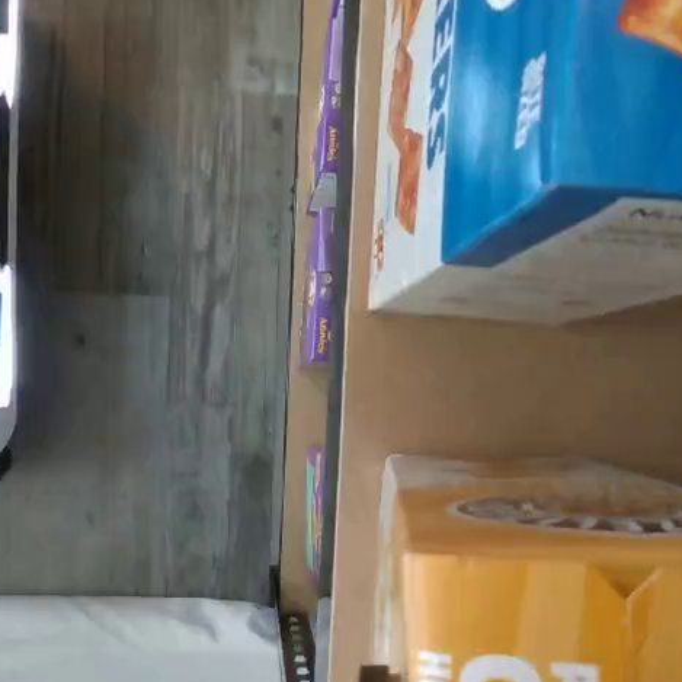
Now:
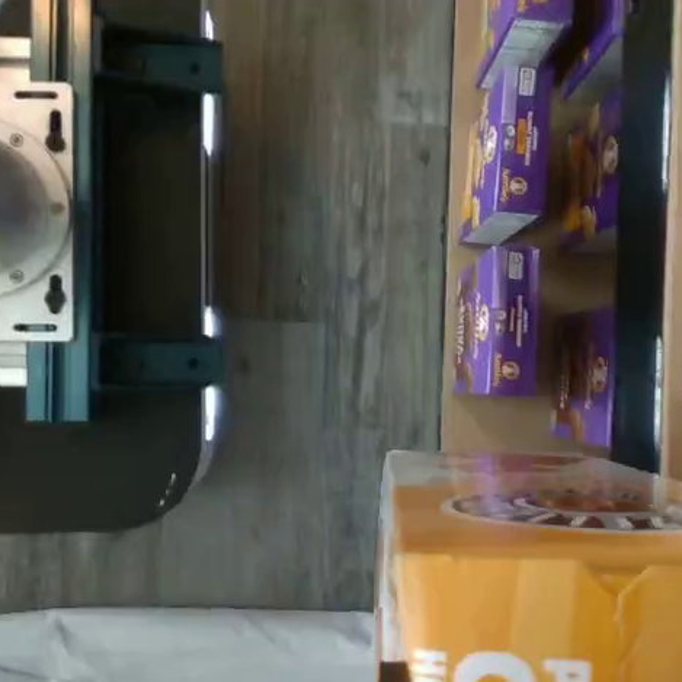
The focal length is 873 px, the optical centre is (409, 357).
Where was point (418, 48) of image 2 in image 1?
[270, 14]
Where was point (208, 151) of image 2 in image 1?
[8, 99]
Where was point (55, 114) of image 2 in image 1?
out of view
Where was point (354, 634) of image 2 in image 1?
[189, 621]
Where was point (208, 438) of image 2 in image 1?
[0, 404]
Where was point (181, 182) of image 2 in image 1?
out of view
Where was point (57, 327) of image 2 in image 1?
out of view
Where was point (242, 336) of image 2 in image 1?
[78, 309]
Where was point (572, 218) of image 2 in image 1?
hidden
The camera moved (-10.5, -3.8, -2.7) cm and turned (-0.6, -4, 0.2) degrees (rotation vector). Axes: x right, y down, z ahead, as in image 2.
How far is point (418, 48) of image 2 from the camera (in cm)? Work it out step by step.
Match in image 1: (270, 14)
Lens distortion: small
With the camera's turn undone = (270, 14) rotated by (0.6, 4, -0.2) degrees = (330, 7)
Shift in x = 330 - 418 = -88 px
Pixels from centre = 330 - 409 = -79 px
Depth = (focal length * move right - pixels from centre * move ahead) / shift = (873 * (-10.5) - (-79) * (-2.7)) / (-88) = (-9166.5 - 213.3) / (-88) = -9379.8 / (-88) = 106.6 cm
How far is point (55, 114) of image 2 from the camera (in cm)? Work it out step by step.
Match in image 1: out of view, so can't triangulate
Estimated depth ~ 63.9 cm
